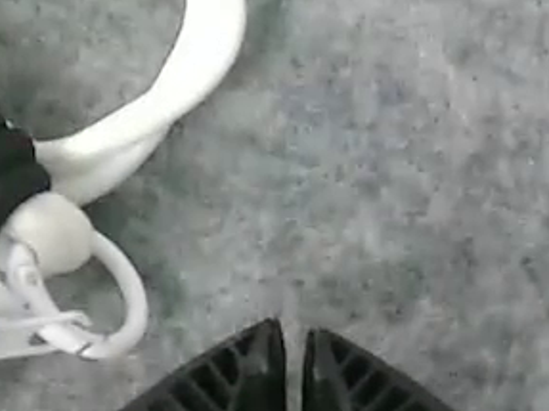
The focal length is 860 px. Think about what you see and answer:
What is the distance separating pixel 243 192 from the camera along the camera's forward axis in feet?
0.517

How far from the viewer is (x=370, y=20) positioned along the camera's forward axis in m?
0.160

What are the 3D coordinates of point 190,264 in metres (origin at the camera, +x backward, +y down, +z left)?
(-0.157, 0.011, 0.015)

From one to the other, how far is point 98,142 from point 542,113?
3.13 inches

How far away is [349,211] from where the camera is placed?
157 mm

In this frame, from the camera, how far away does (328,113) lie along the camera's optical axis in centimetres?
15.9

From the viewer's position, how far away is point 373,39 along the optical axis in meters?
0.160

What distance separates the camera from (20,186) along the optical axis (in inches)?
5.62

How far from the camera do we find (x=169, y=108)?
0.505 feet

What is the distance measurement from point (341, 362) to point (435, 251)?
0.120 feet

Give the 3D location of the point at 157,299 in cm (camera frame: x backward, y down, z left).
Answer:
(-15.8, 1.7, 2.1)

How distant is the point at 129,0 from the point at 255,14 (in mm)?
24

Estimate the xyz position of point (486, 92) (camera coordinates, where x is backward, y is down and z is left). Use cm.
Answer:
(-15.6, -2.1, -3.9)

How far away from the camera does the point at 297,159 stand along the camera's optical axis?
0.158 metres

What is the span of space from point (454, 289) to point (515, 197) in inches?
0.79

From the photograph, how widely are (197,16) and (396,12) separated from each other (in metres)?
0.037

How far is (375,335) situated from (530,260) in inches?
1.22

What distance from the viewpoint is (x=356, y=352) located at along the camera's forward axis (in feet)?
0.411
